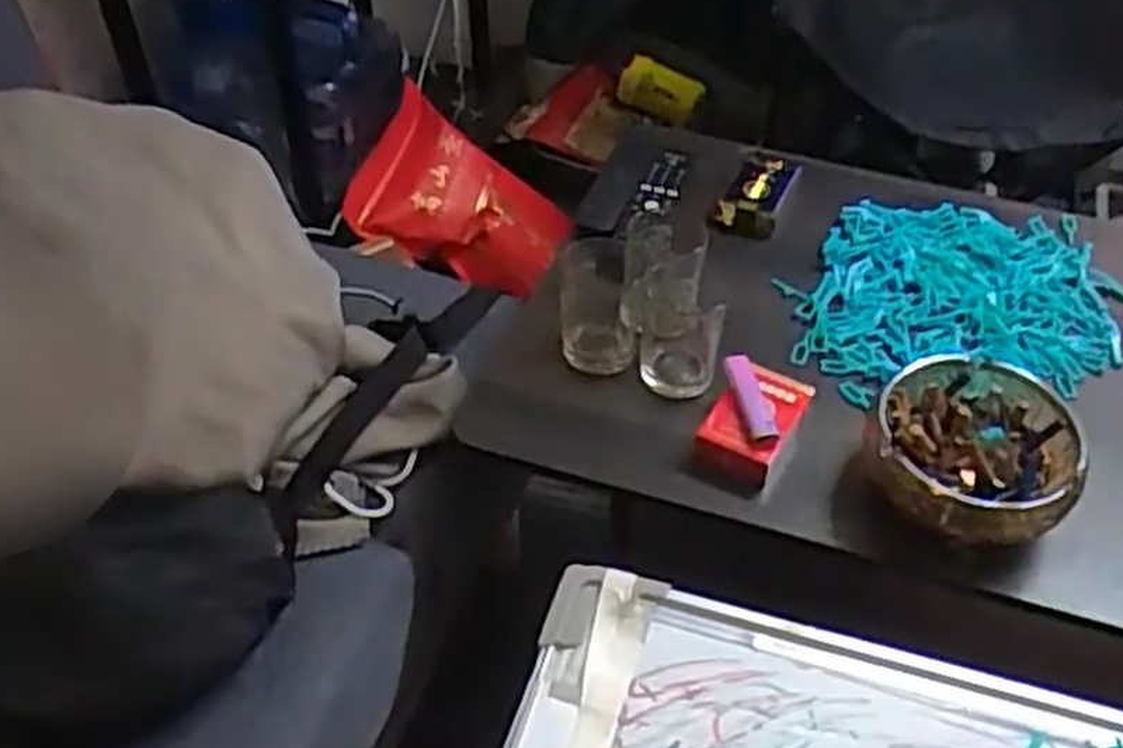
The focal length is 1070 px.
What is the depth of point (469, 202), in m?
1.323
